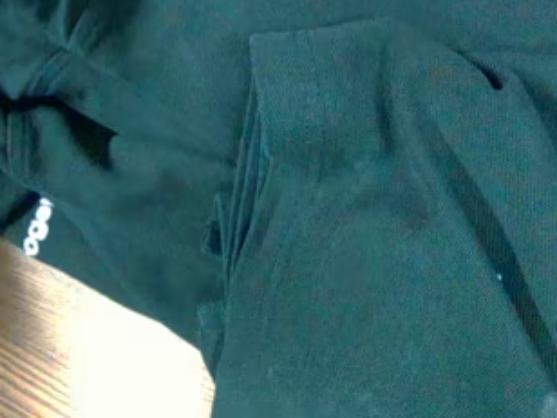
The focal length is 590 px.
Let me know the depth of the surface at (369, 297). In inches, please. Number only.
8.6

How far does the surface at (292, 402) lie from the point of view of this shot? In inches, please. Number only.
8.9

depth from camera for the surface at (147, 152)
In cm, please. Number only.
24.1

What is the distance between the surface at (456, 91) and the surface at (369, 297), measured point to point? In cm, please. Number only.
8.0

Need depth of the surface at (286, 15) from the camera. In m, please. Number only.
0.233

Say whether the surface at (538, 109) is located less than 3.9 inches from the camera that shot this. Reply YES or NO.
NO

